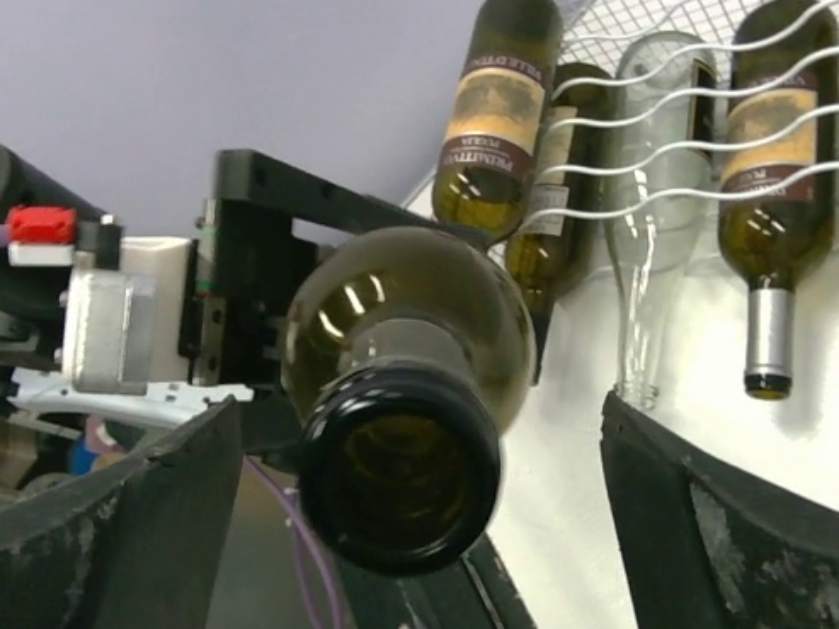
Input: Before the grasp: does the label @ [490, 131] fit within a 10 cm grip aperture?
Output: Yes.
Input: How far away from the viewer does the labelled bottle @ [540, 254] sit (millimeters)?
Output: 546 mm.
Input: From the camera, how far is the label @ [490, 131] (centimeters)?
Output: 48.2 cm.
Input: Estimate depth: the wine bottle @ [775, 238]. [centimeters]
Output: 43.3 cm.
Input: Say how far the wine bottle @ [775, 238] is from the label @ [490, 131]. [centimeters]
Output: 20.7 cm.
